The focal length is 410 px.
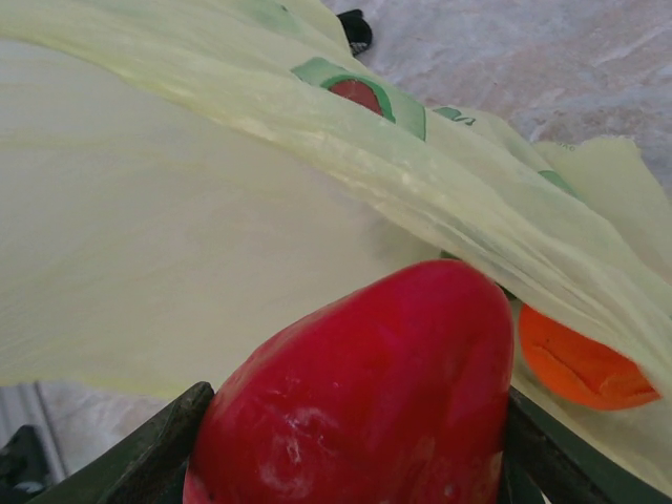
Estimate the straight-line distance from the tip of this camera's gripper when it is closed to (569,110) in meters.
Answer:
0.328

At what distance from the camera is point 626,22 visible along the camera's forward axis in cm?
33.9

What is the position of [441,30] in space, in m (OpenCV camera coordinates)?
(0.109, -0.238, 0.437)

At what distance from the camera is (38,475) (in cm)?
39.6

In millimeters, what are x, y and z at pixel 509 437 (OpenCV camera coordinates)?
(32, 35, 78)

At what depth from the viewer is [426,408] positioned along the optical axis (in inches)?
2.70

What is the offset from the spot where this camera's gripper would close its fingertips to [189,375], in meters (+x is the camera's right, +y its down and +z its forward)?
(-0.132, 0.071, 0.258)

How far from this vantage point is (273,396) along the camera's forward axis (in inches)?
2.68

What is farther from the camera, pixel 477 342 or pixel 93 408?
pixel 93 408

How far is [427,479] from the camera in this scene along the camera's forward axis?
6.6cm

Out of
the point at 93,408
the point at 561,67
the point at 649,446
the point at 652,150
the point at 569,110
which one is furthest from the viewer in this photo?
the point at 93,408

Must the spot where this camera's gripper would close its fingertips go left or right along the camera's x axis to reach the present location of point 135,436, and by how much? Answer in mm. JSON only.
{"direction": "left", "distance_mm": 36}

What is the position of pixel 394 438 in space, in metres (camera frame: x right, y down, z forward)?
(0.008, 0.029, 0.064)

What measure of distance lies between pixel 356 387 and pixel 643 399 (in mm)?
186

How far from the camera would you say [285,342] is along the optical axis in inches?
3.03

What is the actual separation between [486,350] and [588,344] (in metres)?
0.144

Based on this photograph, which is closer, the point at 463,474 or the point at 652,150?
the point at 463,474

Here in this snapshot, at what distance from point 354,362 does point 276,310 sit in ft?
0.879

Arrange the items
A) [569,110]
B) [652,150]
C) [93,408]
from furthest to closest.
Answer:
[93,408] > [569,110] > [652,150]

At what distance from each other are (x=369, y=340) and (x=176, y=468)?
0.043 metres

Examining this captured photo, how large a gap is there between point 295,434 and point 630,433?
226mm

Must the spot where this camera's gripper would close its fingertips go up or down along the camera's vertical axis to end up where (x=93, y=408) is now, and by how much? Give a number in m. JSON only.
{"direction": "down", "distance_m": 0.123}

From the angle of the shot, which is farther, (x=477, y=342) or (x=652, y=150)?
(x=652, y=150)

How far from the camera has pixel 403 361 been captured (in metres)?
0.070

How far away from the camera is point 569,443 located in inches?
2.51

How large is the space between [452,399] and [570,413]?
200 millimetres

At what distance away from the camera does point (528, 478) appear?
7.8 centimetres
